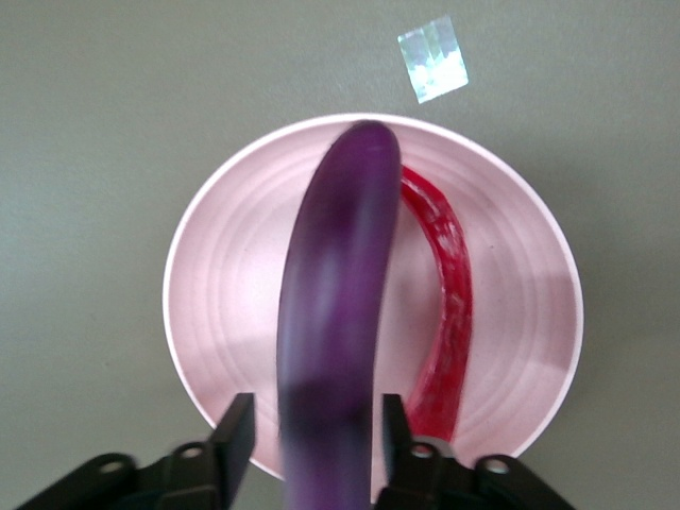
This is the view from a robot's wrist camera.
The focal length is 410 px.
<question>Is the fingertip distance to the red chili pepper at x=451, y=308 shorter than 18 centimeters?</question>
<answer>Yes.</answer>
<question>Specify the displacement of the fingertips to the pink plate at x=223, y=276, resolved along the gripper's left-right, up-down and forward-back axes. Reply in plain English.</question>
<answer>Relative to the gripper's fingertips, the pink plate at x=223, y=276 is positioned 5.0 centimeters to the left, 4.9 centimeters up and 4.9 centimeters forward.</answer>
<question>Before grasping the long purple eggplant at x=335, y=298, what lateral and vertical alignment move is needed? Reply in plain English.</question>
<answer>For a straight-on approach to the long purple eggplant at x=335, y=298, shift the end effector 0.8 centimeters to the right and 5.3 centimeters up.</answer>
